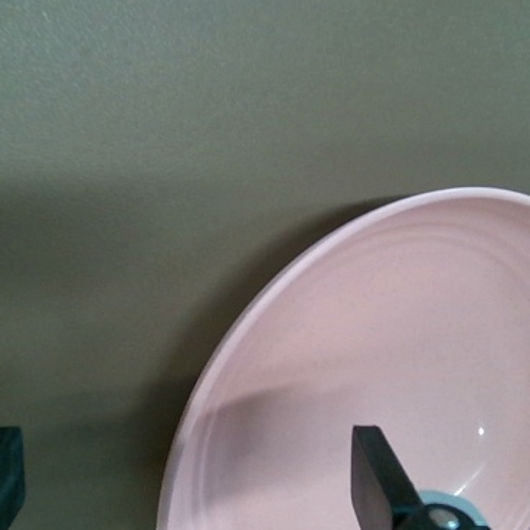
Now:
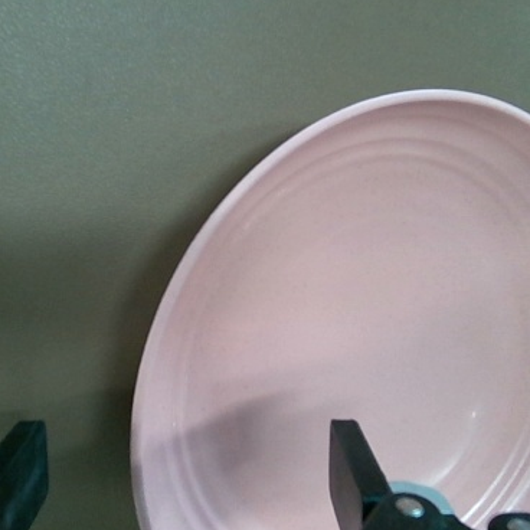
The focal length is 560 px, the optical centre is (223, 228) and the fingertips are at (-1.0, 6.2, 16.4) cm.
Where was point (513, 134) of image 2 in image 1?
[529, 217]
